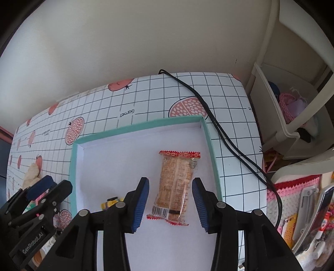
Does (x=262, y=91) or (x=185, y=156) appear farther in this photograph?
(x=262, y=91)

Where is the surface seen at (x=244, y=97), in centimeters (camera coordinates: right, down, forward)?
(15.0, -10.0, 20.9)

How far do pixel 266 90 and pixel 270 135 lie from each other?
0.347 feet

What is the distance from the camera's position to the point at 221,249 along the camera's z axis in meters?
0.039

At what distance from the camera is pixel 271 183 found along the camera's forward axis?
145 mm

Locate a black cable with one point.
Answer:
(219, 129)

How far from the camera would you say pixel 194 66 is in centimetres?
29.7

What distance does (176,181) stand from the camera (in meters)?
0.151

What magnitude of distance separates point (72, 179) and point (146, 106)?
189 millimetres

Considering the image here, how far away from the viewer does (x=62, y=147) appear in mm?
229

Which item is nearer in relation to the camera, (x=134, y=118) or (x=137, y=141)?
(x=137, y=141)

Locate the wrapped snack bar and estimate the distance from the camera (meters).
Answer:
(176, 187), 0.148 meters

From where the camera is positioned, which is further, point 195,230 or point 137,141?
point 137,141

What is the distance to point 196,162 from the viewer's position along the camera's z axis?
169 millimetres

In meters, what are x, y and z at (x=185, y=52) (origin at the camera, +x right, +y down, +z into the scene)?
(0.041, -0.239, 0.257)

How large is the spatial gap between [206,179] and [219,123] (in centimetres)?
9.4

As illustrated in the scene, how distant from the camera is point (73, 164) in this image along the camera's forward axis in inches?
7.09

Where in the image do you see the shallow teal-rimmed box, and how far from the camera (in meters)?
(211, 144), 0.160 meters

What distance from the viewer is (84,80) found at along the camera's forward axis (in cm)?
31.9

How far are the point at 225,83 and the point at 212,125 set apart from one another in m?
0.109
